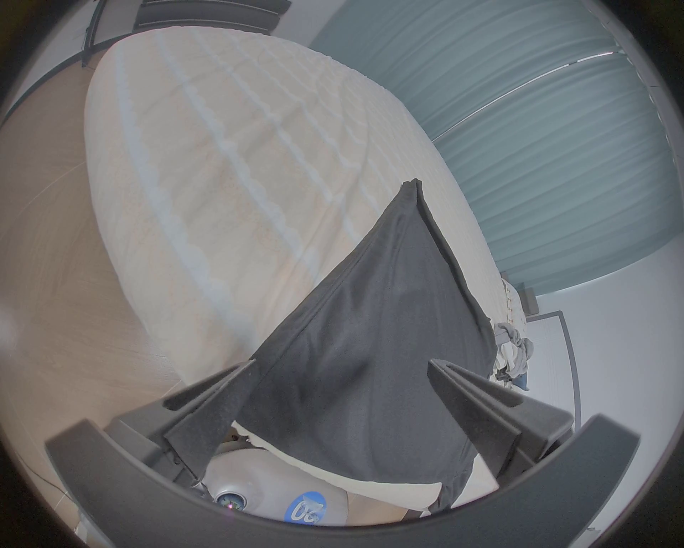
Operator: Any idea how far the spot at (295, 291) is from the spot at (465, 319)? Answer in cm.
Robot: about 39.6 centimetres
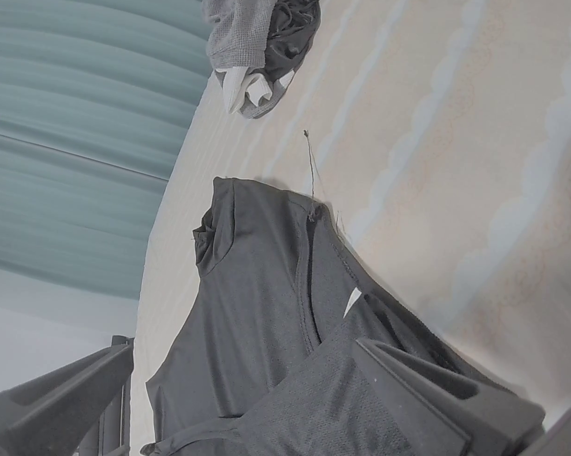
Operator: Any idea how far the spot at (292, 440) is from the spot at (82, 276)? Answer in cm.
Robot: about 265.1 centimetres
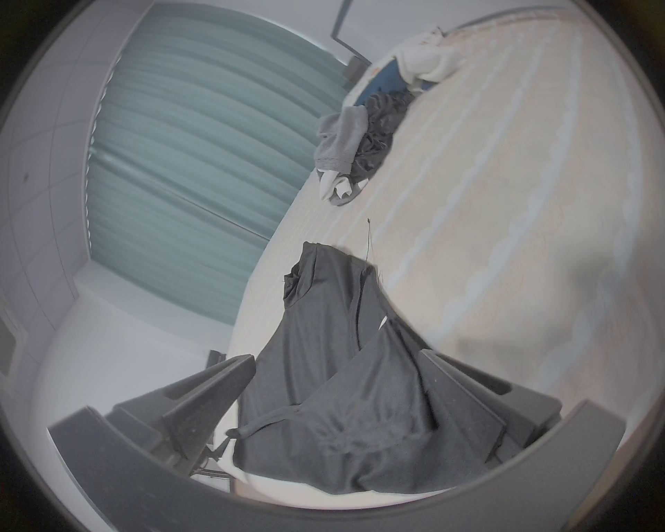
Operator: Any idea how far the spot at (195, 333) is from the spot at (468, 176)? Answer in cm.
Robot: about 291.7 centimetres
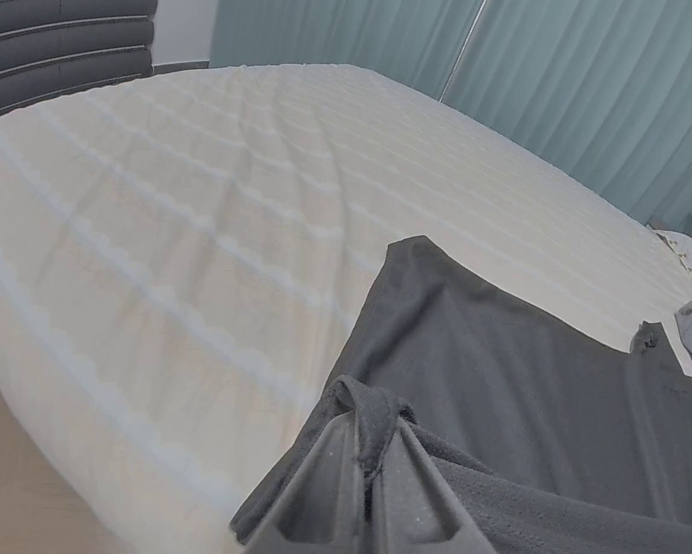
Operator: Any idea how far the spot at (544, 100) is from the spot at (200, 474)? Answer in cm.
Robot: about 175.0 centimetres
